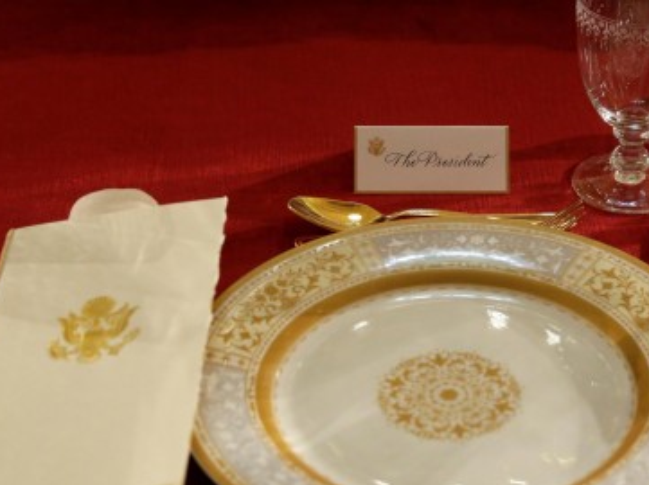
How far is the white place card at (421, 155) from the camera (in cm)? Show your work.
Edges: (353, 159), (509, 159)
Physical span across the line of sight ~ 11.8 cm
Apparent span = 509 - 353 = 156 px
Focal length ~ 1260 px
Depth = focal length * physical span / apparent span = 1260 * 11.8 / 156 = 95.3 cm
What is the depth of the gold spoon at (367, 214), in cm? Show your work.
Edges: (289, 211), (580, 218)
Physical span across the line of sight ~ 21.1 cm
Apparent span = sqrt((580 - 289)**2 + (218 - 211)**2) = 291 px
Depth = focal length * physical span / apparent span = 1260 * 21.1 / 291 = 91.4 cm
